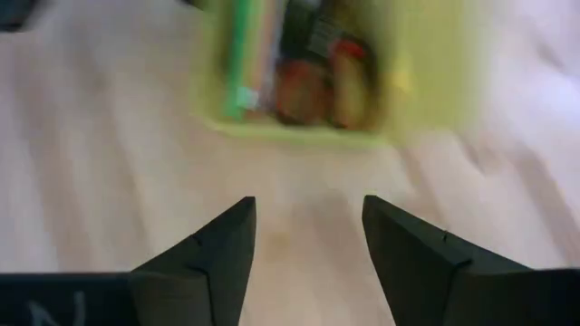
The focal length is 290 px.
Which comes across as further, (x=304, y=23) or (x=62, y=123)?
(x=62, y=123)

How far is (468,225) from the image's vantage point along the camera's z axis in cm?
19.1

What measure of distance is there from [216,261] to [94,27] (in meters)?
0.257

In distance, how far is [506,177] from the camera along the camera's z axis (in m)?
0.195

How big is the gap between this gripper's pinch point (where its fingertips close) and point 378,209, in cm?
2.5

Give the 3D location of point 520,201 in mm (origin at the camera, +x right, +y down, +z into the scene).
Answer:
(152, 25, 192)

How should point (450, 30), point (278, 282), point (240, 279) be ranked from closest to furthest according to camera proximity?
point (240, 279) → point (278, 282) → point (450, 30)

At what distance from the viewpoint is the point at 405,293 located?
0.077 m

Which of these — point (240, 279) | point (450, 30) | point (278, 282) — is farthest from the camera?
point (450, 30)

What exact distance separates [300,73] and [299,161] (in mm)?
59

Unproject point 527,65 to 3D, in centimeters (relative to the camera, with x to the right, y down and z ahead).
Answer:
(17.1, -7.0, 20.8)

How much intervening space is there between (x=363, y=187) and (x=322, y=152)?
37mm

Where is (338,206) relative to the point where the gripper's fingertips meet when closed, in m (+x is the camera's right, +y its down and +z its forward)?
(0.023, 0.010, 0.089)

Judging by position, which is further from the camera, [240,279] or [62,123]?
[62,123]

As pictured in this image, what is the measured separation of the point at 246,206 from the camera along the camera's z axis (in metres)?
0.095

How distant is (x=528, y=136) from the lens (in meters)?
0.199

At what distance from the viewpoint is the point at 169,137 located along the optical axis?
214 millimetres

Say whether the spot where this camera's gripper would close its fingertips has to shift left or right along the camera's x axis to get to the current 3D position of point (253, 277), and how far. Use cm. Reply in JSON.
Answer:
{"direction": "left", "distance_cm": 3.4}

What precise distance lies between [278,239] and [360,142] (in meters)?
0.087

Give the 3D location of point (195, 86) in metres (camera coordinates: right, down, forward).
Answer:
(-0.070, -0.058, 0.220)

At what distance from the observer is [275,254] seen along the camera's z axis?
7.68 inches

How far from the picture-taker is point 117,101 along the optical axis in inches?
8.73

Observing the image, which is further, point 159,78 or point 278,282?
point 159,78

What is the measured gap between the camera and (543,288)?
0.130 ft

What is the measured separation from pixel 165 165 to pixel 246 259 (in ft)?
0.478

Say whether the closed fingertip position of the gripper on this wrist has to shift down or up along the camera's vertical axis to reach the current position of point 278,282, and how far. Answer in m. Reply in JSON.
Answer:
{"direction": "down", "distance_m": 0.059}

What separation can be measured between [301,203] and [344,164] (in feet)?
0.131
